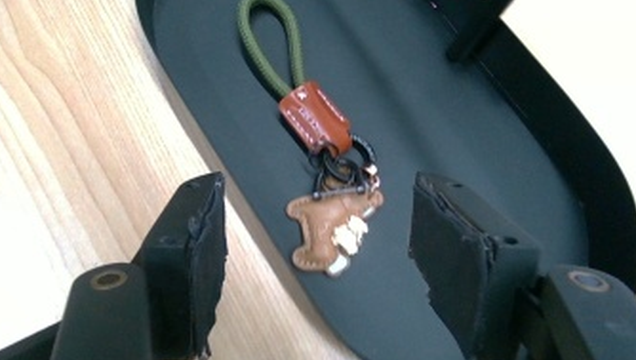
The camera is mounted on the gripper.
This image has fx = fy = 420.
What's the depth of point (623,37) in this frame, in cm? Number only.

25.1

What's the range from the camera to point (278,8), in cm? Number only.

23.0

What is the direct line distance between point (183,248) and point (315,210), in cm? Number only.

13.7

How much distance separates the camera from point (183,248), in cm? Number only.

6.9

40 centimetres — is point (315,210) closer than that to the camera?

yes

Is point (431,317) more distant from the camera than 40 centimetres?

no

